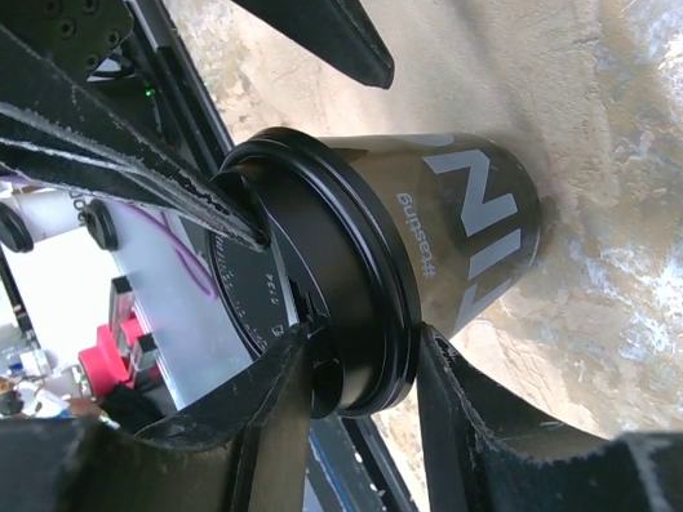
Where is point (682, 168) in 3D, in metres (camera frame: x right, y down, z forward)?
(0.101, -0.026, 0.144)

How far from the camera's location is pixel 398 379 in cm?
13.6

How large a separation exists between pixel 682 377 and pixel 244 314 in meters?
0.15

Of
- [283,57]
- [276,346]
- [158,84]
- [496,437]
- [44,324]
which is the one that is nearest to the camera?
[496,437]

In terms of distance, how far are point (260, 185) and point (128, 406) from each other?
1076 millimetres

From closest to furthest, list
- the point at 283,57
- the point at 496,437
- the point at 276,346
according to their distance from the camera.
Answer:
the point at 496,437
the point at 276,346
the point at 283,57

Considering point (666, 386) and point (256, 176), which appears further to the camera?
point (666, 386)

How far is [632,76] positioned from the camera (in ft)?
0.49

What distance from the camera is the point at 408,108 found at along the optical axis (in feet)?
0.76

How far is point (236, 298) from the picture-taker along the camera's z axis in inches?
7.05

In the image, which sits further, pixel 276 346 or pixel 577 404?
pixel 577 404

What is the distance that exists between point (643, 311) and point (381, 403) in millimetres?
98

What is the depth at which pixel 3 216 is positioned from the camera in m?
0.81

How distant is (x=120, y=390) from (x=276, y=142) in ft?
3.62

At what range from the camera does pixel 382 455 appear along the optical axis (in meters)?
0.36

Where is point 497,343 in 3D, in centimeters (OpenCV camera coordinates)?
(7.1, 4.0, 22.7)

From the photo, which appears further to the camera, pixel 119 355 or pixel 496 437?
pixel 119 355

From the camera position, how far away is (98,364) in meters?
1.07

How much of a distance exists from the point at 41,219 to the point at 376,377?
0.86 m

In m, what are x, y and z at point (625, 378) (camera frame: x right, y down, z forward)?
(0.105, 0.045, 0.179)

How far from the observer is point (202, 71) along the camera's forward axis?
0.40m

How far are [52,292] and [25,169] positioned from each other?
1.90 metres

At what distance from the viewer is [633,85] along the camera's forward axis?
0.491 feet
